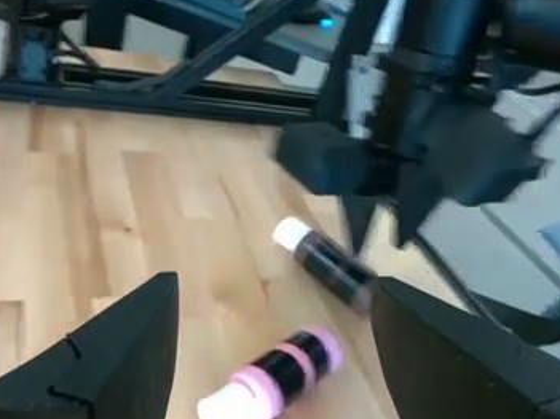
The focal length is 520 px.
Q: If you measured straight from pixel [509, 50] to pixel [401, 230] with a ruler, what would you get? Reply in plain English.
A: The actual distance between pixel [509, 50] and pixel [401, 230] is close to 15.2 centimeters.
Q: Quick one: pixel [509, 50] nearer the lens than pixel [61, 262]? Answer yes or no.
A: yes
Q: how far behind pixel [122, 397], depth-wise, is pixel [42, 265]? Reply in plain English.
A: The distance from the camera to pixel [42, 265] exceeds that to pixel [122, 397] by 28.4 centimeters.
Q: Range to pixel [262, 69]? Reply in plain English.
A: The estimated depth of pixel [262, 69] from the camera is 82.4 centimeters.
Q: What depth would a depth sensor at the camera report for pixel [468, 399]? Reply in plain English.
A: The camera depth at pixel [468, 399] is 7.4 centimeters.
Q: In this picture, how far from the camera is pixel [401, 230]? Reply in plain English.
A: In this image, the depth of pixel [401, 230] is roughly 40.7 centimeters.
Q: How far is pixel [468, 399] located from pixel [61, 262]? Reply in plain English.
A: The actual distance between pixel [468, 399] and pixel [61, 262] is close to 34.0 centimeters.
